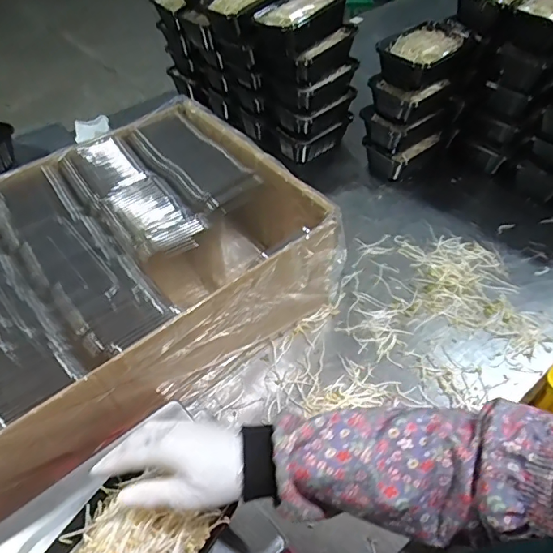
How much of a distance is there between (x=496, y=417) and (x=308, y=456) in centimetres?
15.4

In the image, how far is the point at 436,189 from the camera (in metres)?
1.015

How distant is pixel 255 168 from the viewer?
2.502 ft

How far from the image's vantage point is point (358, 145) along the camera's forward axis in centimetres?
105.7

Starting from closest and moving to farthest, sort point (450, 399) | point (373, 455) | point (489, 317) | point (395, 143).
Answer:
point (373, 455) < point (450, 399) < point (489, 317) < point (395, 143)

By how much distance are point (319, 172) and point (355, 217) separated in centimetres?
17.0

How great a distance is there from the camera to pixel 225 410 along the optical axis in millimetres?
695

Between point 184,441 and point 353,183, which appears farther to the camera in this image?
point 353,183

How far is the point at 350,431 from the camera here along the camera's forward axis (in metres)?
0.398

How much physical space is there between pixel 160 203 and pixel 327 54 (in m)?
0.466

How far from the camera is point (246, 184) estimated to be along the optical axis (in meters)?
0.769

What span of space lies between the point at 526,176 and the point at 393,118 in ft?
1.021

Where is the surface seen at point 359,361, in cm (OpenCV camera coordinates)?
(13.1, 13.4, 73.9)

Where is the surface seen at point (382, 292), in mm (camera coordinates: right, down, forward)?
(189, 28, 836)

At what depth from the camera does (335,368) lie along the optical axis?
0.733 m

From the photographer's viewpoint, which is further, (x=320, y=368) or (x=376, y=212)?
(x=376, y=212)

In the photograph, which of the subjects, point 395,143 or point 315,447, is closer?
point 315,447

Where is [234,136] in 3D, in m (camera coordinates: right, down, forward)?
(-0.070, -0.236, 0.789)

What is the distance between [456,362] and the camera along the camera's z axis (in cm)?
74.2

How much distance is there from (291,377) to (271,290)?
155 mm

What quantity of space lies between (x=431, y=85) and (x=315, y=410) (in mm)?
637

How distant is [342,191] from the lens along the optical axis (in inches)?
40.78

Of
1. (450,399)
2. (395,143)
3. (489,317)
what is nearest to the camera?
(450,399)
